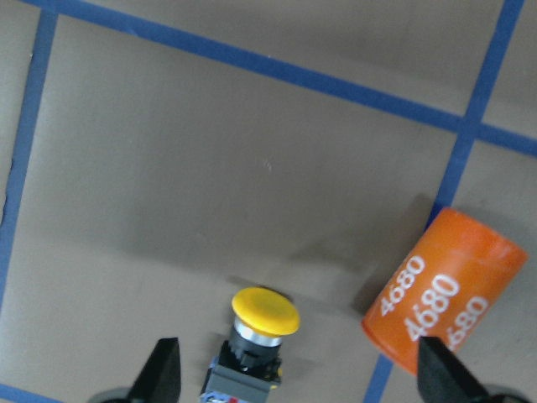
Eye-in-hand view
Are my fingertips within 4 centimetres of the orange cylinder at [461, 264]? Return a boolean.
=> False
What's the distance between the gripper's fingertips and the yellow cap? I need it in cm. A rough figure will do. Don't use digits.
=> Five centimetres.
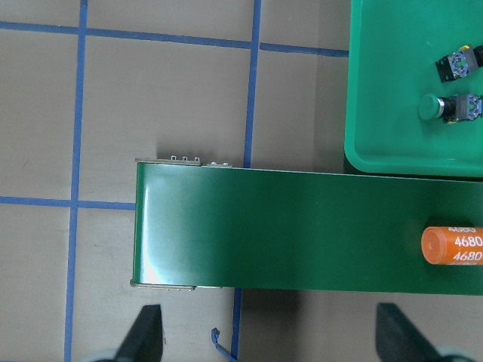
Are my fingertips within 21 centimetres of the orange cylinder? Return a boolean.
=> False
